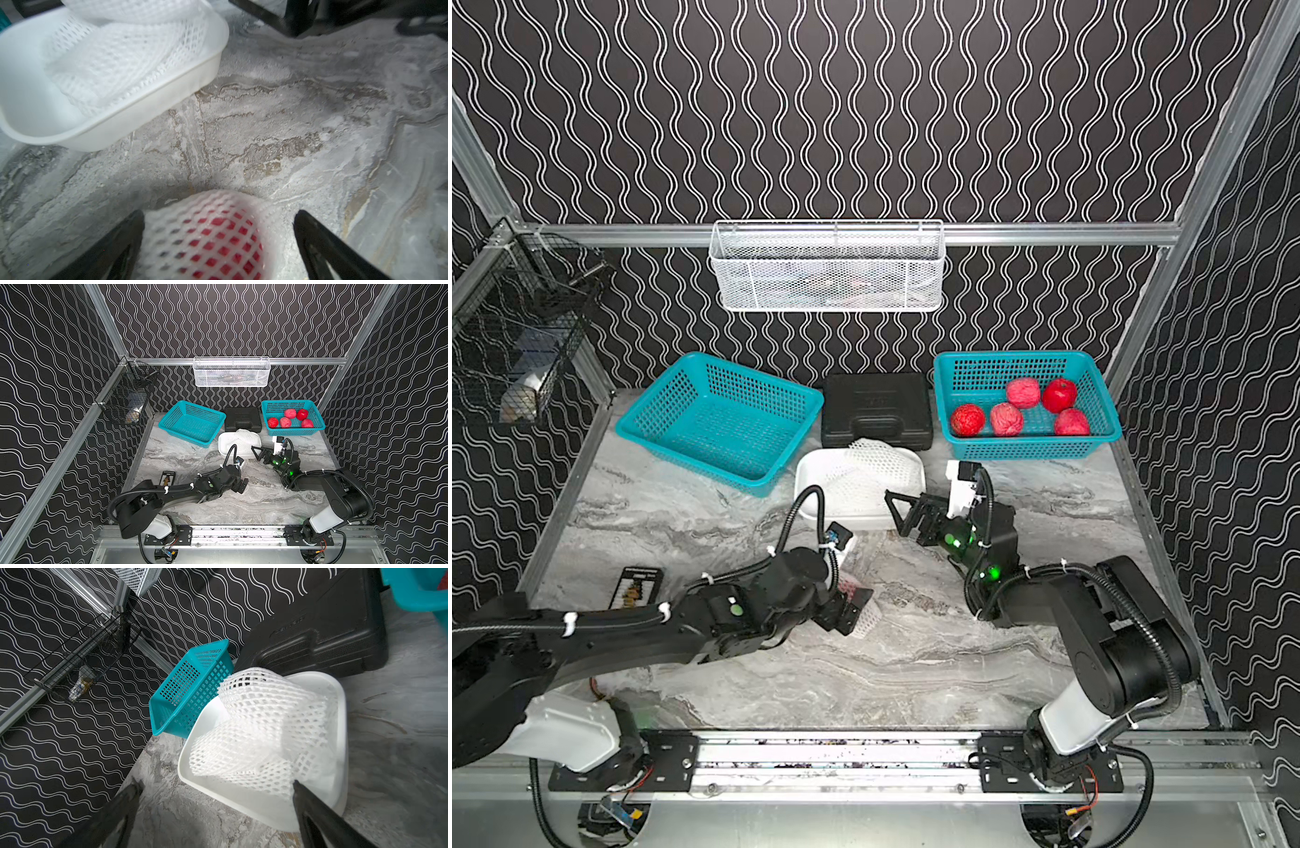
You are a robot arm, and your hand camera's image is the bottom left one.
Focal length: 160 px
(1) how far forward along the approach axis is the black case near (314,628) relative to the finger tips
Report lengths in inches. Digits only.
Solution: 7.5
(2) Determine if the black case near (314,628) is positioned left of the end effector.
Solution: No.
